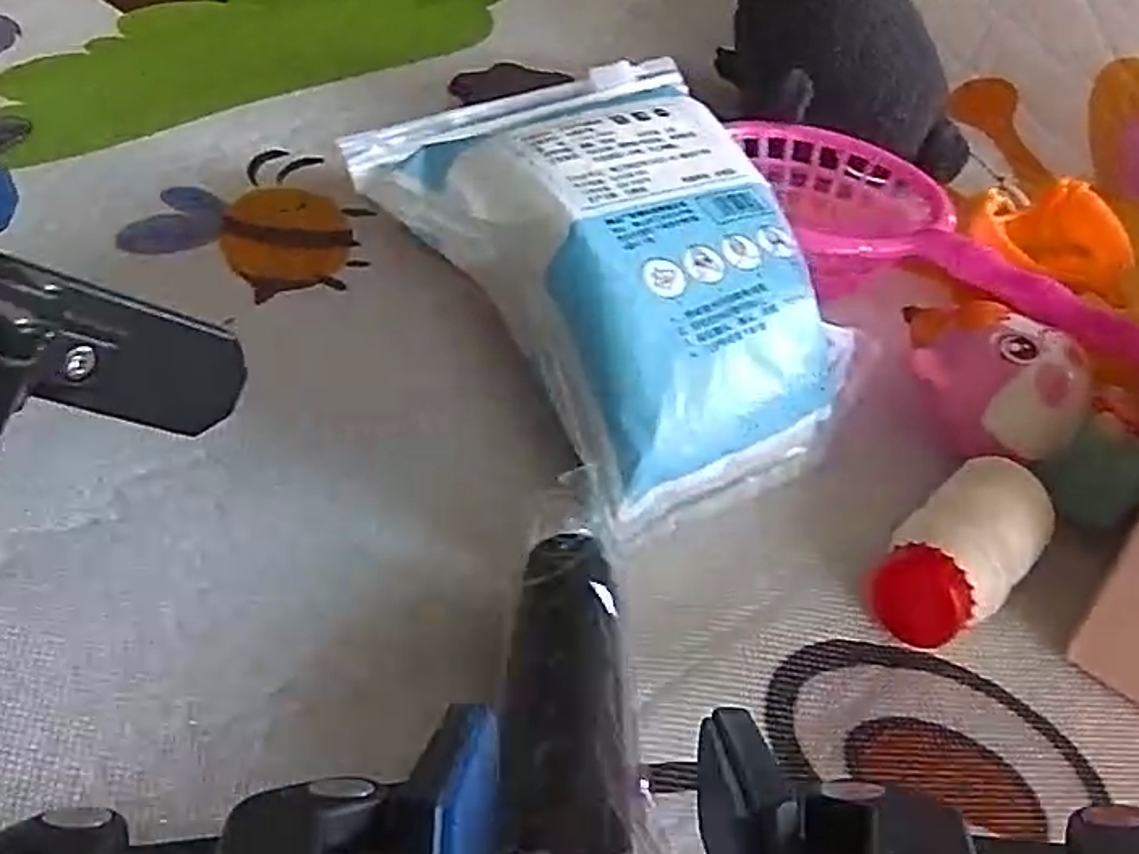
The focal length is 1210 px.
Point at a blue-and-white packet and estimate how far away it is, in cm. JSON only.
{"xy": [673, 314], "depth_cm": 24.5}
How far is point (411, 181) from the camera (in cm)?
27.2
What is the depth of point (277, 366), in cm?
27.7
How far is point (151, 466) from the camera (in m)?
0.243
